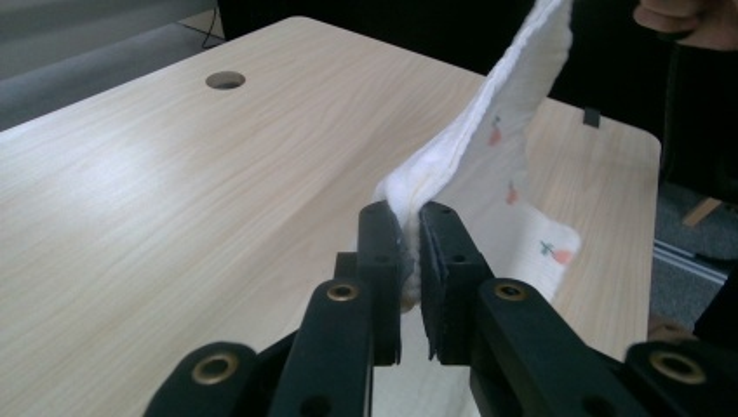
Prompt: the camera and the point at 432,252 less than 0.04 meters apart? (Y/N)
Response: N.

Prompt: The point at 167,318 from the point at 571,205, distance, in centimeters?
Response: About 37.2 centimeters.

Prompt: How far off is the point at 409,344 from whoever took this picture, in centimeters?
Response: About 25.9 centimeters.

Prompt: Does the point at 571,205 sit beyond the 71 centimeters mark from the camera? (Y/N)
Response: N.

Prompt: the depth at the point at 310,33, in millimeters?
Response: About 607 millimeters.

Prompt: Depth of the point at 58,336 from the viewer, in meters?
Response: About 0.248 meters.

